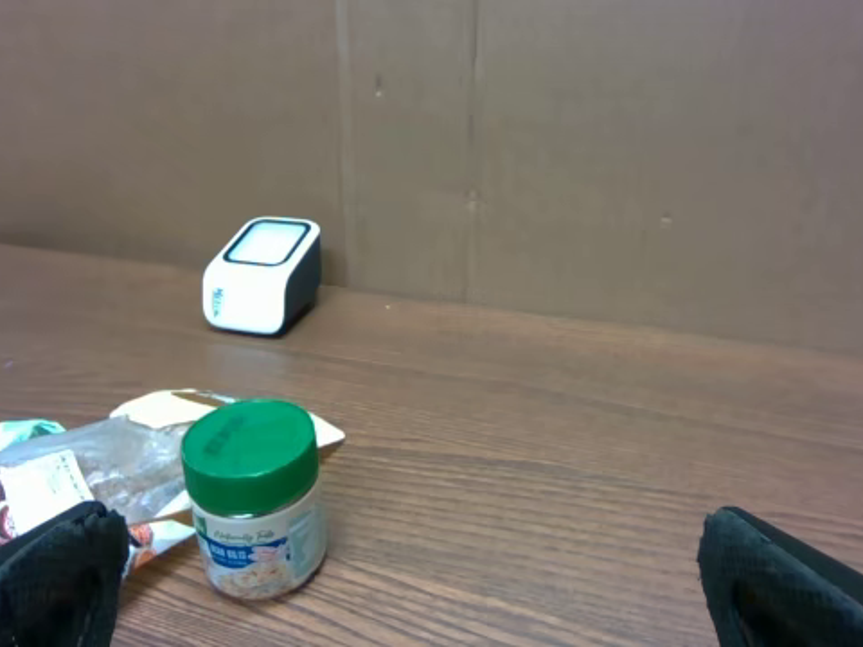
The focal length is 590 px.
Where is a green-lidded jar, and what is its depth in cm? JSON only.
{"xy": [252, 443], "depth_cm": 28.8}
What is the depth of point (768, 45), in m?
0.478
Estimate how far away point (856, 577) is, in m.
0.068
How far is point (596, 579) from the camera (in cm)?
31.6
